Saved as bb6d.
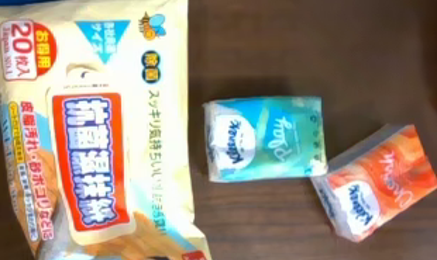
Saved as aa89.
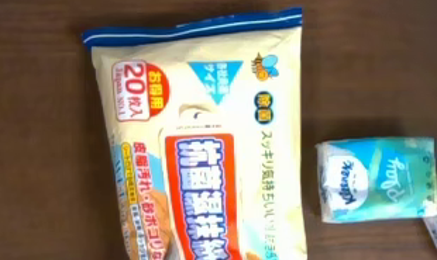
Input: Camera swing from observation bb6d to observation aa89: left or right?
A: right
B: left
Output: B
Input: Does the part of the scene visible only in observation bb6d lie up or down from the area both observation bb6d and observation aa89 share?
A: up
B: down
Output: B
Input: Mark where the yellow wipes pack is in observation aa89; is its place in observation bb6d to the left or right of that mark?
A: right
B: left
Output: B
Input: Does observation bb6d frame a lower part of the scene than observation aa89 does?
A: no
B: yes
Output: B
